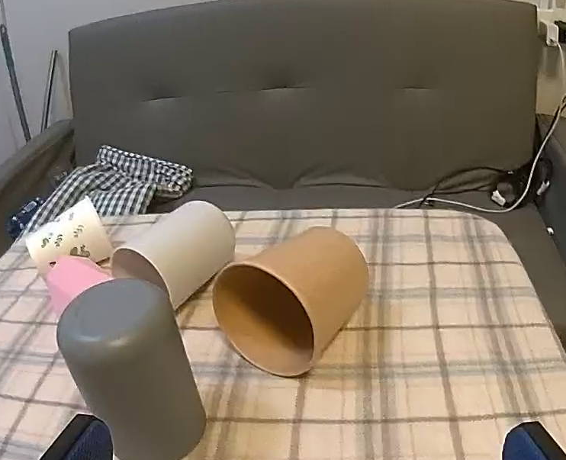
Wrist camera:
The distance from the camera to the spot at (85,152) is 119.4 cm.
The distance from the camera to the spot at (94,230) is 44.7 cm.
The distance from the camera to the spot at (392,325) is 36.0 cm.
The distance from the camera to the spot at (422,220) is 50.8 cm.
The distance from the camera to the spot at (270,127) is 107.6 cm.
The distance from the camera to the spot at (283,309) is 37.6 cm.
